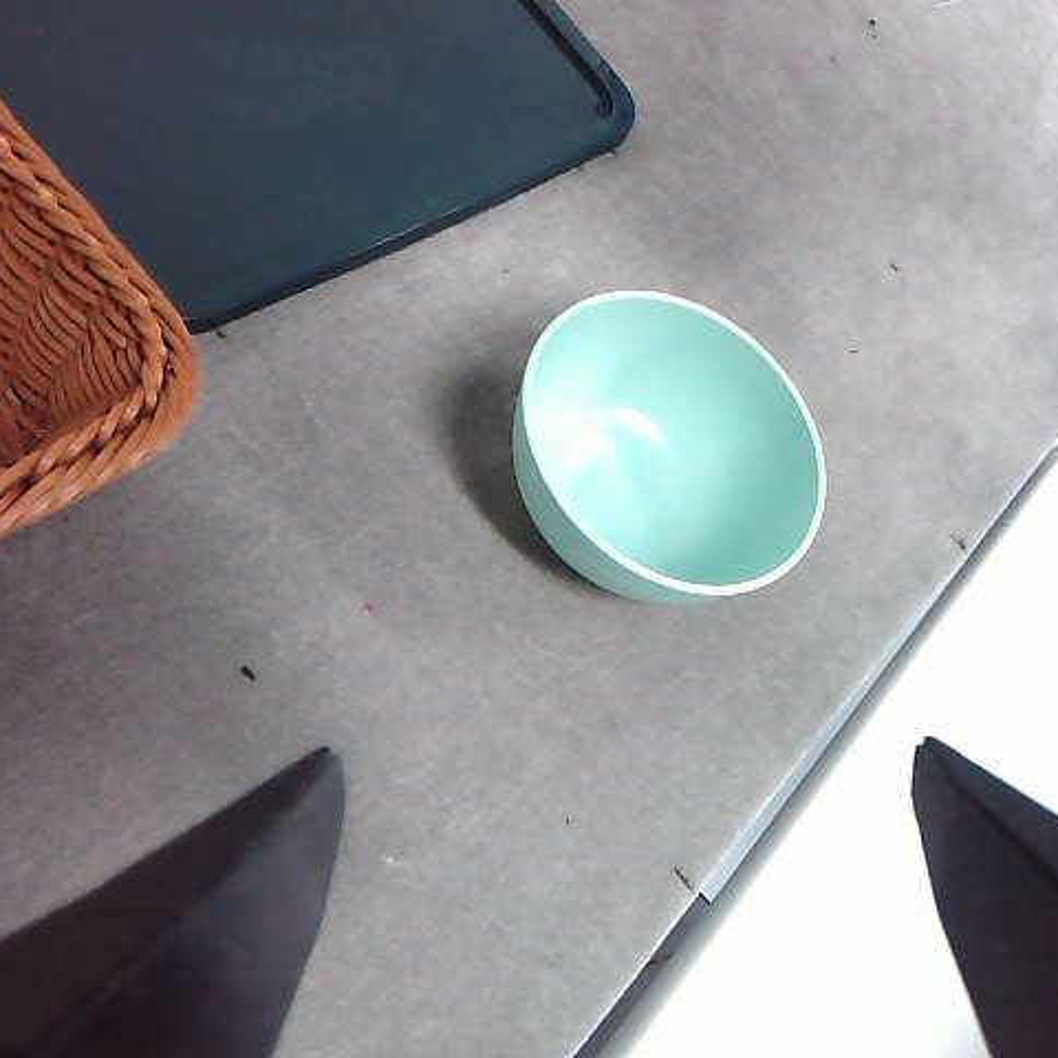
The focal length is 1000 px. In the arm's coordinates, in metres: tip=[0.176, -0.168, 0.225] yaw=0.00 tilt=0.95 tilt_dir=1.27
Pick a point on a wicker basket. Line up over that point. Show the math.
Wicker basket: pixel (54, 364)
Where the gripper would land: (366, 971)
Gap right in the image ≈ -0.116 m
Gap up in the image ≈ 0.151 m
Image right, in the arm's axes = (cos(yaw), sin(yaw)) = (cos(0.00), sin(0.00)) = (1.000, 0.000)
Image up, in the arm's axes = (-sin(yaw), cos(yaw)) = (0.000, 1.000)
Move = gap right · image right + gap up · image up = -0.116 · (1.000, 0.000) + 0.151 · (0.000, 1.000) = (-0.116, 0.151) m
Target = tip + move = (0.176, -0.168) + (-0.116, 0.151) = (0.060, -0.017) m
Distance to move = √((-0.116)² + 0.151²) = 0.190 m
Lined up already (within 0.02 m)? 0.190 ≥ 0.02, so no
